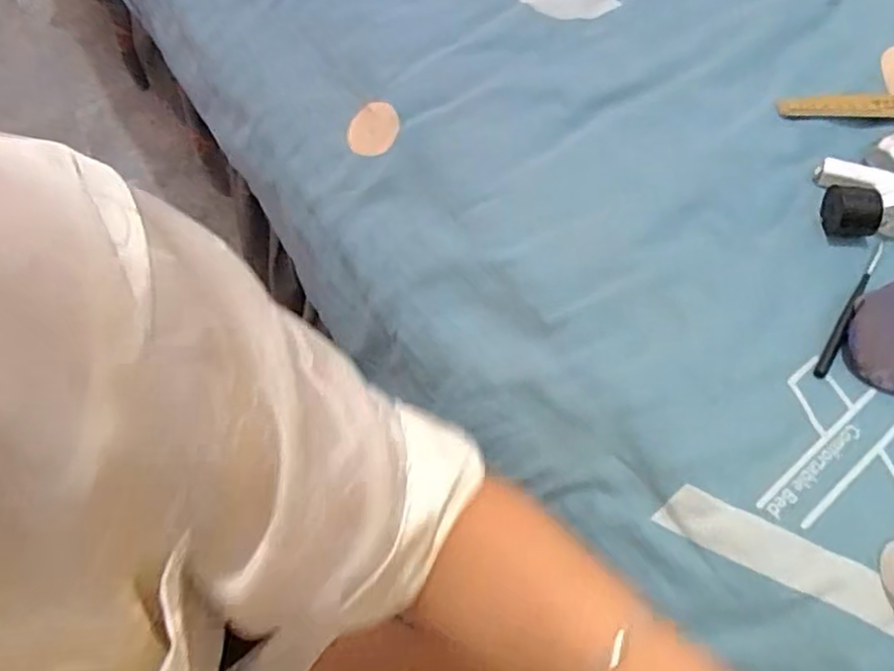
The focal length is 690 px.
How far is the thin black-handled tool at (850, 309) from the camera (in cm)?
44.0
